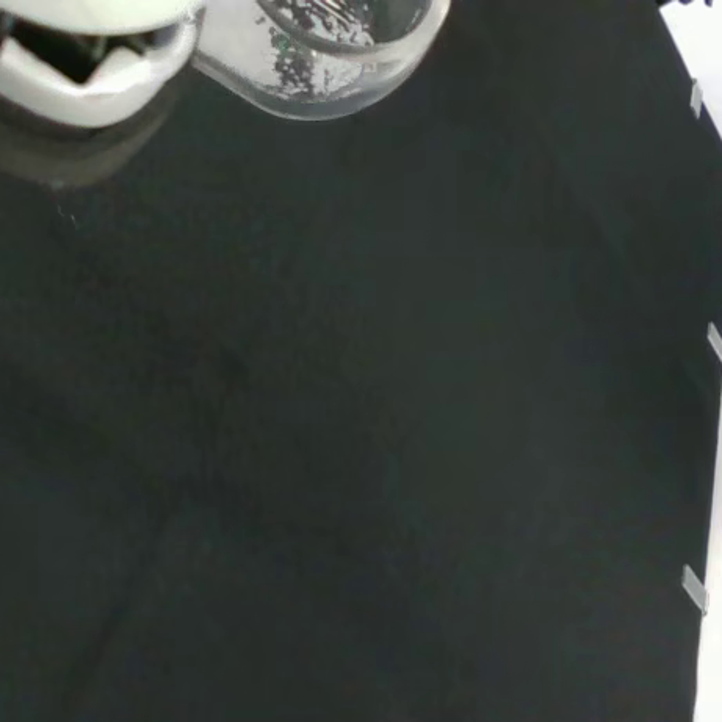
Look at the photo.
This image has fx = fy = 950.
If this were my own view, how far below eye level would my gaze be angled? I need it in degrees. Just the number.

37

